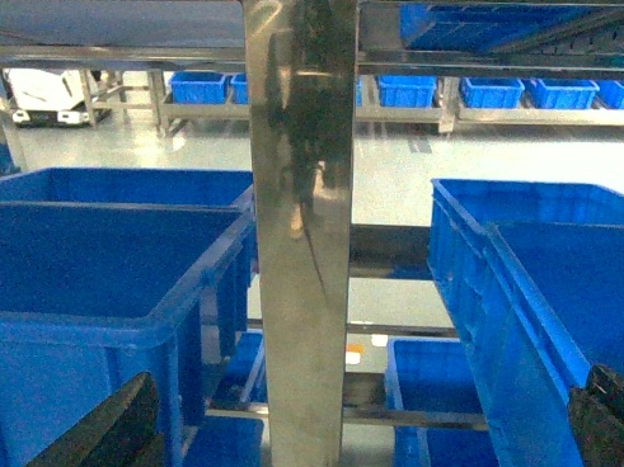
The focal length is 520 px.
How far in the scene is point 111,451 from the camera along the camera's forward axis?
0.079 m

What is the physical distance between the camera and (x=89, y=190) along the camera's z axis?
3.388ft

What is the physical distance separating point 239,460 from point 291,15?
820 millimetres

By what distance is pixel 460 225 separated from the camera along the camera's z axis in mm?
709

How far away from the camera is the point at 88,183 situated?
103.2 cm

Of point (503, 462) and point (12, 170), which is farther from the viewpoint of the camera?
point (12, 170)

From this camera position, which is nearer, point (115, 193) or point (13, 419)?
point (13, 419)

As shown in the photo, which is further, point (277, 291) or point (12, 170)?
point (12, 170)

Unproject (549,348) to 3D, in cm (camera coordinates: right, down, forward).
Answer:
(16.7, 8.1, 35.3)

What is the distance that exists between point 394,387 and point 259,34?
89.4 centimetres

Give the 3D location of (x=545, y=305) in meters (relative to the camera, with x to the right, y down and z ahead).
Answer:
(0.176, 0.054, 0.379)

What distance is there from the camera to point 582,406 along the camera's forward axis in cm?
9.7

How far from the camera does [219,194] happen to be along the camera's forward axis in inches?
39.17

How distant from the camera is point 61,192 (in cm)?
103.4

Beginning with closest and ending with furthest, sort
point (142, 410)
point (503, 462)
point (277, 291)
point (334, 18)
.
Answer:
point (142, 410) → point (334, 18) → point (277, 291) → point (503, 462)

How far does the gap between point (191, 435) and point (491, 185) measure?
73.6 cm

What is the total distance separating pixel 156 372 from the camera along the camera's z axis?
0.369 metres

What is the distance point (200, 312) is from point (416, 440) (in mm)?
545

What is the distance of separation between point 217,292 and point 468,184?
0.611 meters

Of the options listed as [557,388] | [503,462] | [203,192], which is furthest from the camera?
[203,192]

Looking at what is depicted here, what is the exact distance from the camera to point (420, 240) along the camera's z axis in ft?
3.354

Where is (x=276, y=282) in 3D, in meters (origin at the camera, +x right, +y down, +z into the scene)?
(-0.015, 0.021, 0.212)

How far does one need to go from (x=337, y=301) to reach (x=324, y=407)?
6.3 cm
